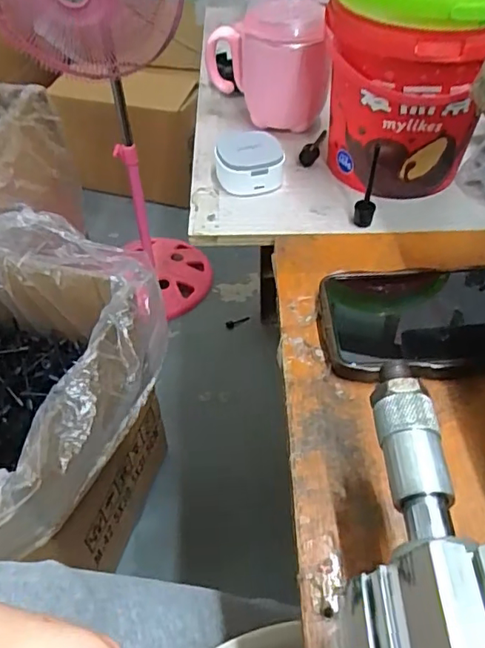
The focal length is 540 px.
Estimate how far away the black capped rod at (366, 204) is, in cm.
39.3
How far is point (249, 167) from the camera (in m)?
0.434
